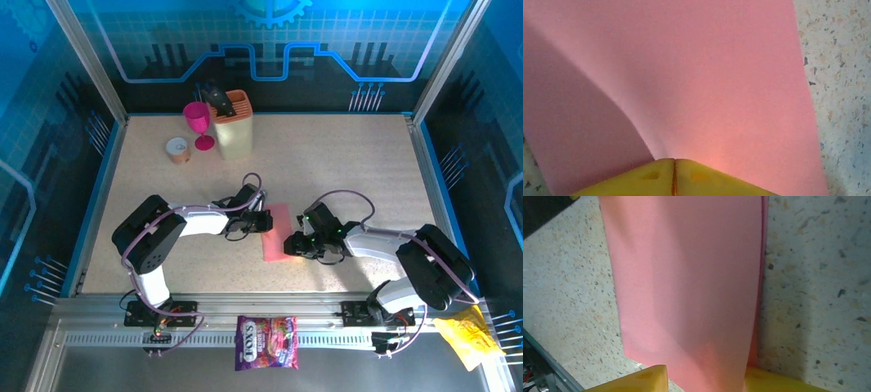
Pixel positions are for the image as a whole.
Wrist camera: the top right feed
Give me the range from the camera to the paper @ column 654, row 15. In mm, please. About 87 mm
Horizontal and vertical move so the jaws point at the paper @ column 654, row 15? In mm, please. 6 mm left / 45 mm up
